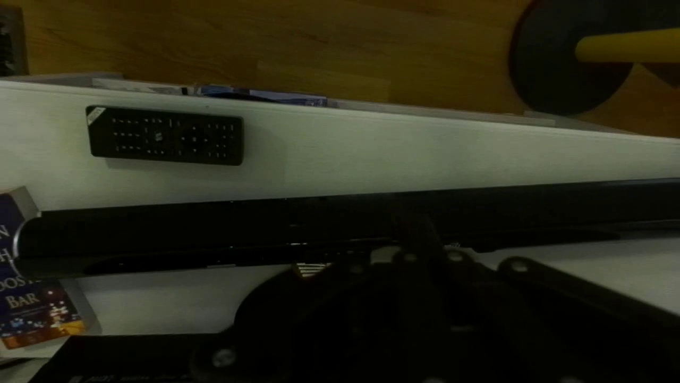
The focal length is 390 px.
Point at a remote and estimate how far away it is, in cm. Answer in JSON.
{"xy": [165, 136], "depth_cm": 43.7}
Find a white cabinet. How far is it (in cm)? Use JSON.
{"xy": [425, 148], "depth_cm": 47.3}
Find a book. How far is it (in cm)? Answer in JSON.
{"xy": [32, 313], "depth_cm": 48.3}
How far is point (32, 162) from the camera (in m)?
0.450
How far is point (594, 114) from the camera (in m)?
1.173
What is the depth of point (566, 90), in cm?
110.1
